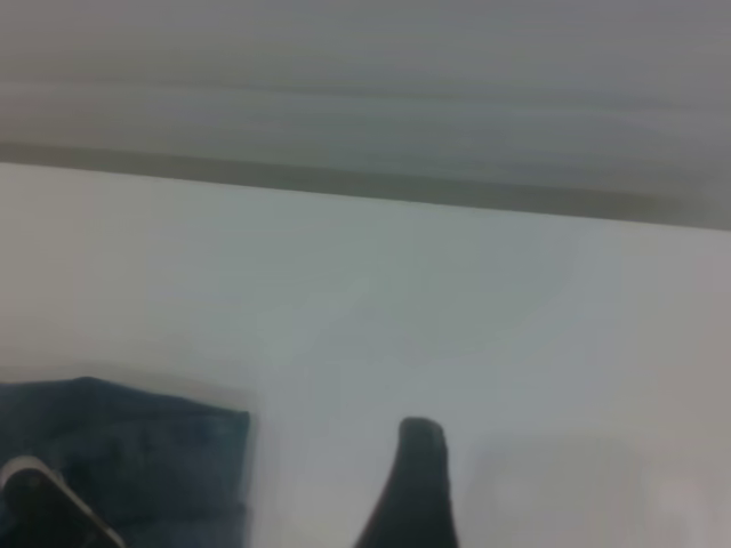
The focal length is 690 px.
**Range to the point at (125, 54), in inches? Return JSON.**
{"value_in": 22.0}

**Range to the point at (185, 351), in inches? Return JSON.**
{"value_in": 21.8}

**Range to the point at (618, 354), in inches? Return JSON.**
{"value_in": 20.9}

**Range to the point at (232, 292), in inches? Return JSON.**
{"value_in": 22.3}

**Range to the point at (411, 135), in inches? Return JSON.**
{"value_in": 24.4}

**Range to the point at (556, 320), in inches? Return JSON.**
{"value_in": 21.3}

